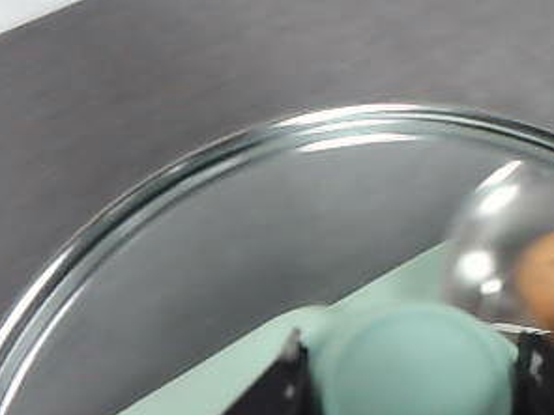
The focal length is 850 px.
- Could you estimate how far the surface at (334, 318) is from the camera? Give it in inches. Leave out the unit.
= 4.8
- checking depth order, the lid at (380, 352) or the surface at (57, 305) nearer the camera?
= lid at (380, 352)
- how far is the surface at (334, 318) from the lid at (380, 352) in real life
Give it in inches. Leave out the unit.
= 0.4
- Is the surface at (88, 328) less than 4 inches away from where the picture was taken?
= no
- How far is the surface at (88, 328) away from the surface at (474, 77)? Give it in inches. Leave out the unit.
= 17.5
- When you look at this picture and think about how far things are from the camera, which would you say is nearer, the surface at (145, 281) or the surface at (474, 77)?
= surface at (145, 281)
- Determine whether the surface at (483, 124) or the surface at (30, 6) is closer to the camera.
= surface at (483, 124)
